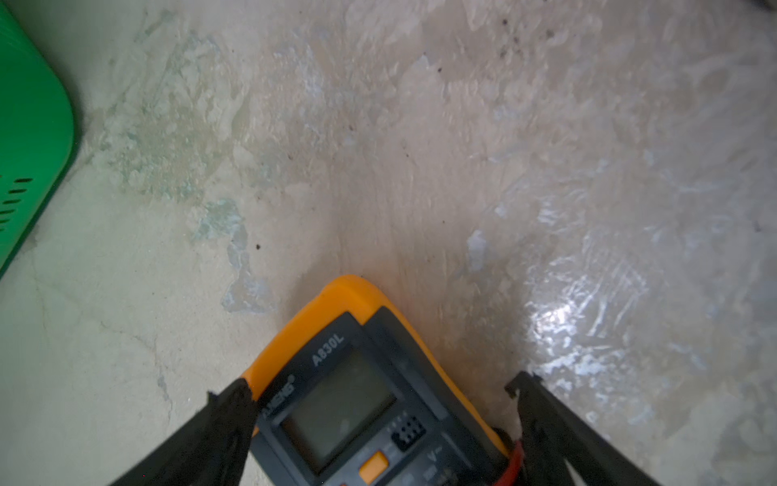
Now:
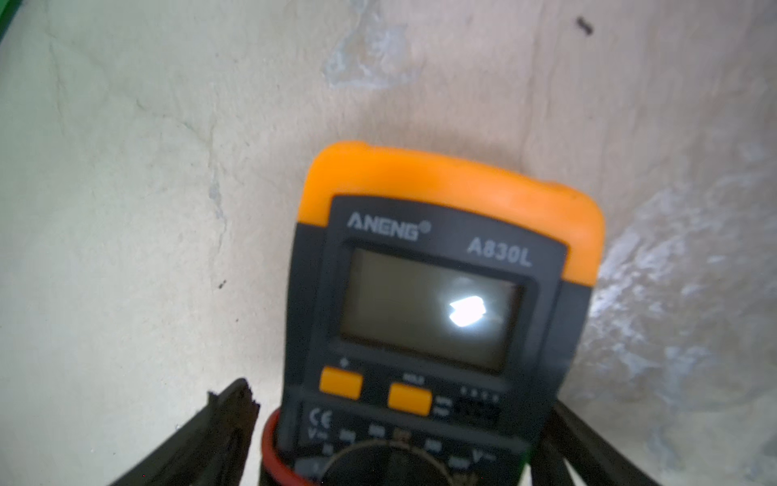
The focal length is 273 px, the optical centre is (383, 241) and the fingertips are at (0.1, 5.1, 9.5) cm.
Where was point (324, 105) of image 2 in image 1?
[225, 325]
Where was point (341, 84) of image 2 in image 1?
[234, 312]
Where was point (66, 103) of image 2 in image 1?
[49, 323]
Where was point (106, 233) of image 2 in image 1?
[83, 415]
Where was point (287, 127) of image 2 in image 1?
[204, 338]
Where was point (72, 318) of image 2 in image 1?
[58, 485]
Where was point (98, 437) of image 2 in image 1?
out of view
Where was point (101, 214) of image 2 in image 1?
[79, 401]
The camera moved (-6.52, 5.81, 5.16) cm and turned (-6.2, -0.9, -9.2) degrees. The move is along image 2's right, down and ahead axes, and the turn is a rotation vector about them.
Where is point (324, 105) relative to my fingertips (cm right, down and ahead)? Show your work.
Same point in image 1: (225, 325)
Lens distortion: small, but non-square pixels can throw off triangulation
Depth by eye ~ 9.9 cm
Right of the camera ~ -2.1 cm
Down from the camera ~ -4.6 cm
Offset = (right, down, depth) - fingertips = (-2.1, -4.6, 9.9) - (0.1, 5.1, 9.5) = (-2.2, -9.7, 0.4) cm
Would closing now pinch that exact spot? no
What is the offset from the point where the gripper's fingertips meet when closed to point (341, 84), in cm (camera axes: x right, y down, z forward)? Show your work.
Same point in image 1: (234, 312)
Lens distortion: small, but non-square pixels can throw off triangulation
Depth by eye ~ 9.6 cm
Right of the camera ~ -1.5 cm
Down from the camera ~ -5.2 cm
Offset = (right, down, depth) - fingertips = (-1.5, -5.2, 9.6) - (0.1, 5.1, 9.5) = (-1.6, -10.3, 0.1) cm
Would closing now pinch that exact spot? no
